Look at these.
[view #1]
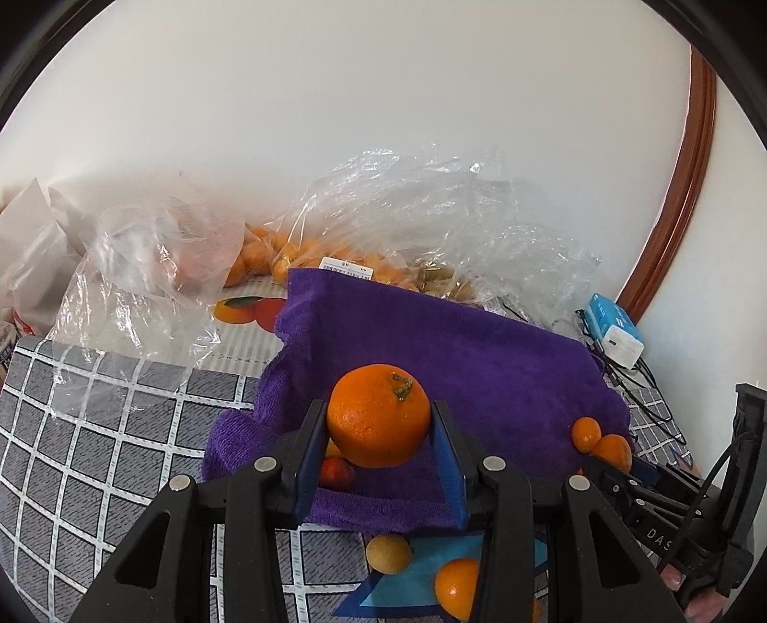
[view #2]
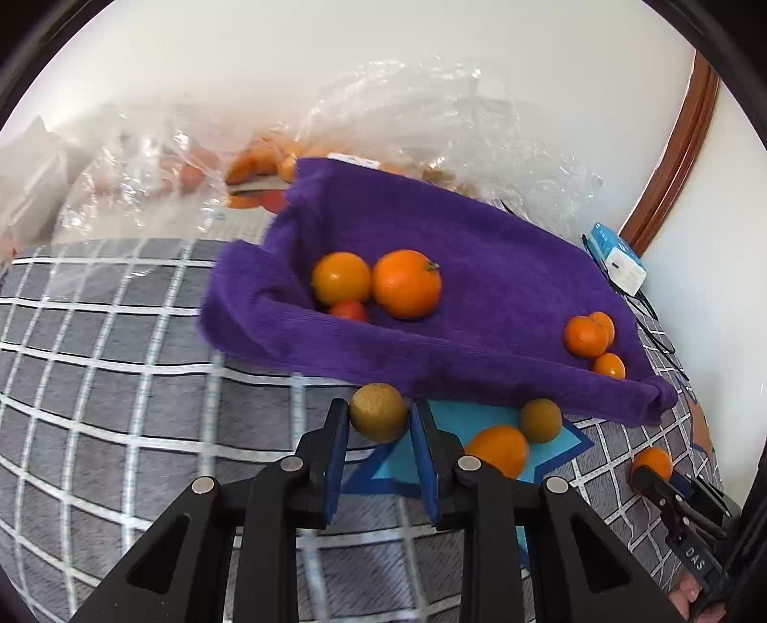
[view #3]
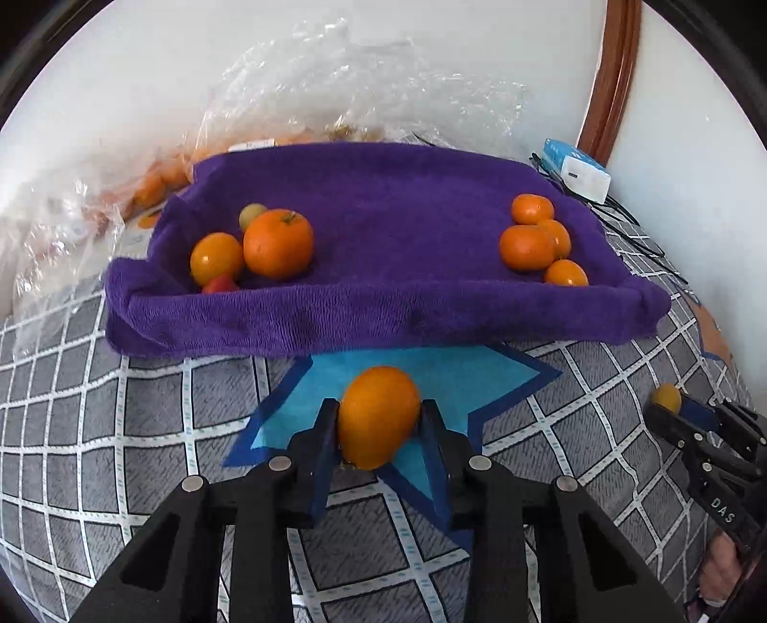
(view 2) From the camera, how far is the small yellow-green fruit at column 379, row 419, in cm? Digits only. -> 11.2
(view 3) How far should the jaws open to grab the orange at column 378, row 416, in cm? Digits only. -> 4.0
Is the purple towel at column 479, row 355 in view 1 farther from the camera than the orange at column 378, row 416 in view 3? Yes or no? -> Yes.
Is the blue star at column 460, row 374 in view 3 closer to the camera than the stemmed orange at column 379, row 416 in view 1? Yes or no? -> No.
